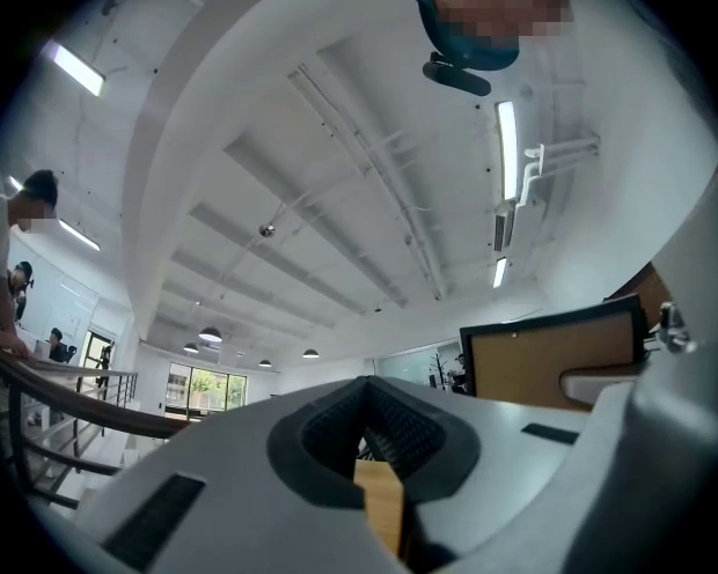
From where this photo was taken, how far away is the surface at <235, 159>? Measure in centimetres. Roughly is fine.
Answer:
Approx. 161 cm.
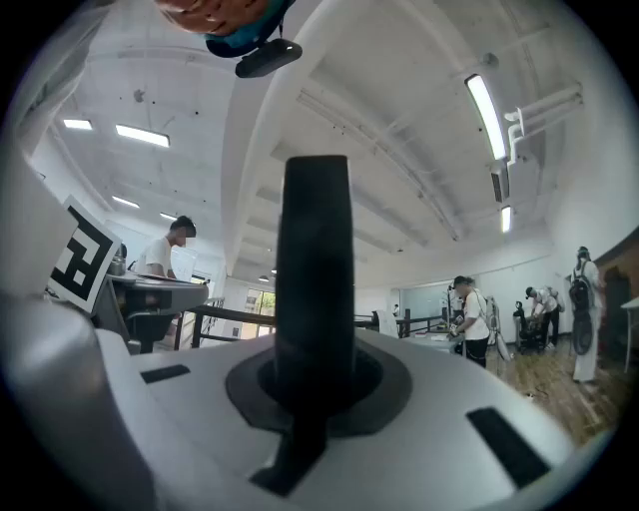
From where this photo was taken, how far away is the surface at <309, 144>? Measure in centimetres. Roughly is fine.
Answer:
Approx. 224 cm.
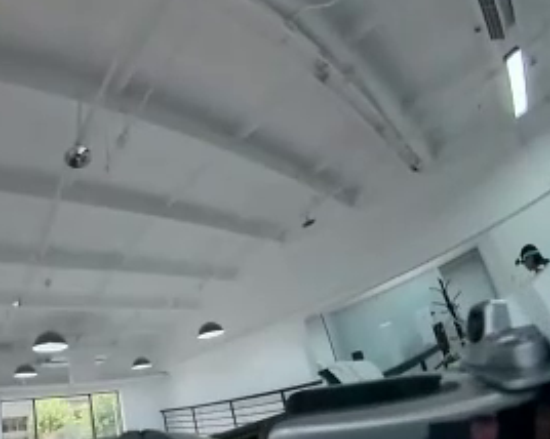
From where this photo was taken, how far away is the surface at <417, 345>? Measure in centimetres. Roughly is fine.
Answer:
Approx. 603 cm.
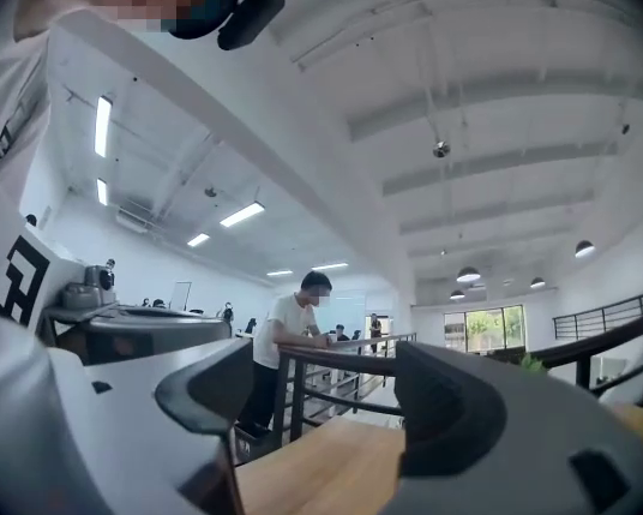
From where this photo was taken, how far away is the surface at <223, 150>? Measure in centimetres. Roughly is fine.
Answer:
Approx. 257 cm.
